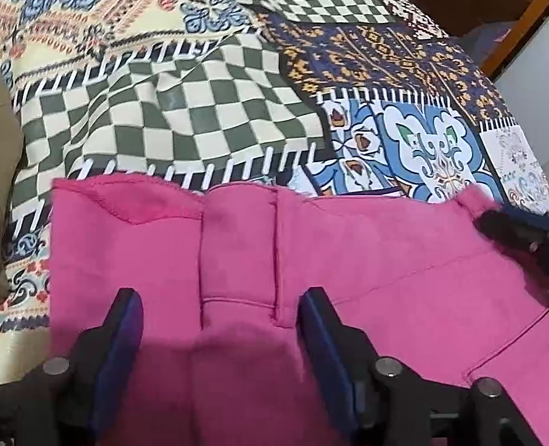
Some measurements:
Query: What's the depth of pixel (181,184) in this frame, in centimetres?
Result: 16 cm.
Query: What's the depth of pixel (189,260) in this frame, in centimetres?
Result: 12 cm.
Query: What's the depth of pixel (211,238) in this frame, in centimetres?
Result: 13 cm.
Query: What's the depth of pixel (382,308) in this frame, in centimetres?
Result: 14 cm.
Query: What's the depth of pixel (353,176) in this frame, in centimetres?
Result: 20 cm.
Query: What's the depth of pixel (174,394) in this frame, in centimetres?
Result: 9 cm.
